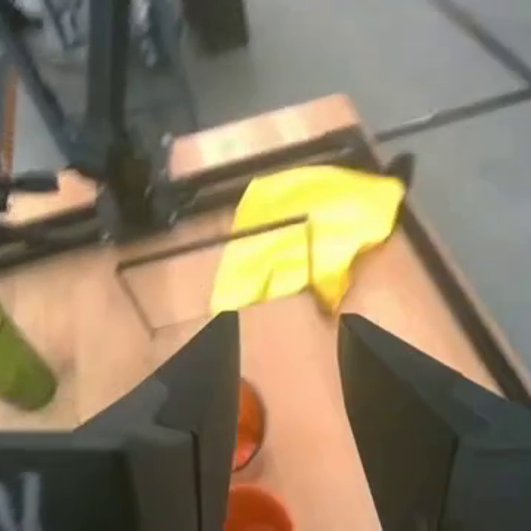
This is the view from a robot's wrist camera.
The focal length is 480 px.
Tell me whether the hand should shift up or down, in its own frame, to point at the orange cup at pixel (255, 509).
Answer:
down
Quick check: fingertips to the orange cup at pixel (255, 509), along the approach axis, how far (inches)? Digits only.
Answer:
8
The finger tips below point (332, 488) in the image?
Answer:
no
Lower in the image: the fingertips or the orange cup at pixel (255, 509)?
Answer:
the orange cup at pixel (255, 509)
